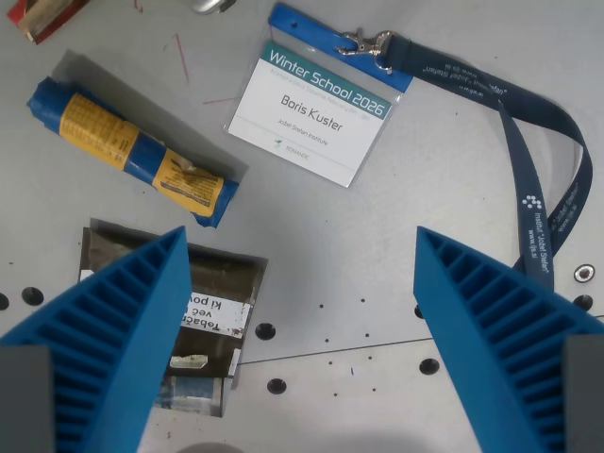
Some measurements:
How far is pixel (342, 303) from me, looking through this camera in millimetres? Approximately 490 mm
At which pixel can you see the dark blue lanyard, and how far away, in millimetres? (538, 179), 430 mm
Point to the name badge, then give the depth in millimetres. (312, 118), 422 mm
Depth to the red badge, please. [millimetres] Not visible
